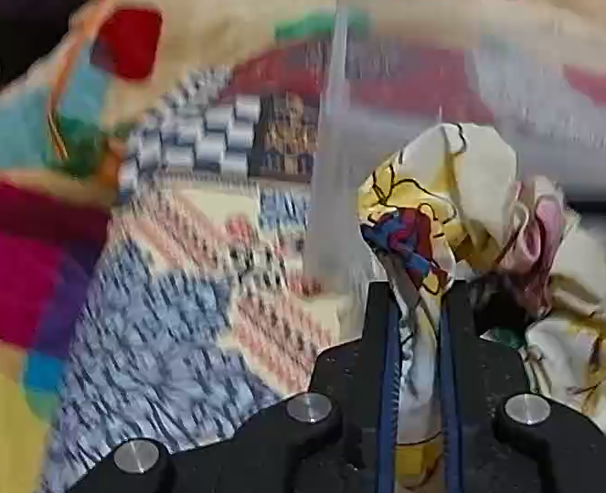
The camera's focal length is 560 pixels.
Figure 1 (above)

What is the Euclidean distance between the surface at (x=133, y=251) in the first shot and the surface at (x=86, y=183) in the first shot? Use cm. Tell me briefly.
Around 19.4 centimetres, point to point.

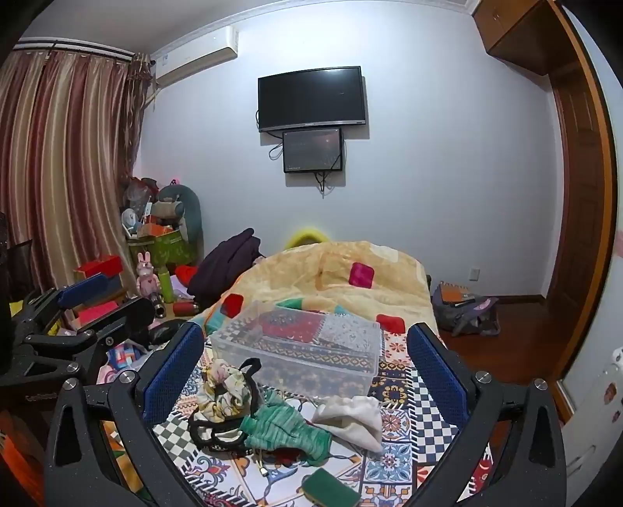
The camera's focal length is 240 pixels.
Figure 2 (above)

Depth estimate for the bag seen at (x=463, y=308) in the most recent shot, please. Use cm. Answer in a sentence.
It's about 119.0 centimetres away.

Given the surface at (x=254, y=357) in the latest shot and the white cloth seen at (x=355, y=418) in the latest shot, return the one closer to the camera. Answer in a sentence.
The white cloth seen at (x=355, y=418) in the latest shot is closer.

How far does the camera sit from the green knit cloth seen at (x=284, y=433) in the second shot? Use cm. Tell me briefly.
Approximately 22.7 centimetres.

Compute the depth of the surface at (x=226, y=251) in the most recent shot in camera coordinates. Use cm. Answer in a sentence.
The depth is 105.0 centimetres.

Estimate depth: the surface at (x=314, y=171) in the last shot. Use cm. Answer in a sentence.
It's about 154.1 centimetres away.

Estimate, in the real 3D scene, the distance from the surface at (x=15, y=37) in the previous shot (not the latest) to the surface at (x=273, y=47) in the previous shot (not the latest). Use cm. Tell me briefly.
Around 43.6 centimetres, point to point.

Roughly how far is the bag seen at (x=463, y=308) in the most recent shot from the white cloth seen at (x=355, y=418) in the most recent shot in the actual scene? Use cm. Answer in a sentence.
That's roughly 130.4 centimetres.

